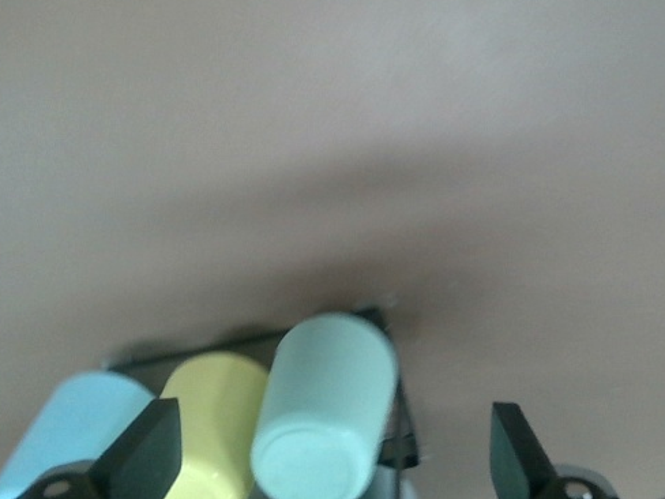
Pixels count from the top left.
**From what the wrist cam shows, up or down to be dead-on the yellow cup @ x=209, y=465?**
Move the hand down.

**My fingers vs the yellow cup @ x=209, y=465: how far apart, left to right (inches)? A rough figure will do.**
3 inches to the left, approximately.

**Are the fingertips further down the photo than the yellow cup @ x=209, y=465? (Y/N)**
N.

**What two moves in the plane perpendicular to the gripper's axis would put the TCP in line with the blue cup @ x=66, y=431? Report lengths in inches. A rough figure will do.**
You'd move 6 inches to the left and 3 inches down.

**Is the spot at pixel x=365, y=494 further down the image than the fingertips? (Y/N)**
Y.

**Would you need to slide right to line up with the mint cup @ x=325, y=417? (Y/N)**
N

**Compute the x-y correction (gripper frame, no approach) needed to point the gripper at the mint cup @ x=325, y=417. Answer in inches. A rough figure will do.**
In the gripper's own frame, pointing the fingers straight at the mint cup @ x=325, y=417 calls for a shift of 1 inch to the left and 2 inches down.

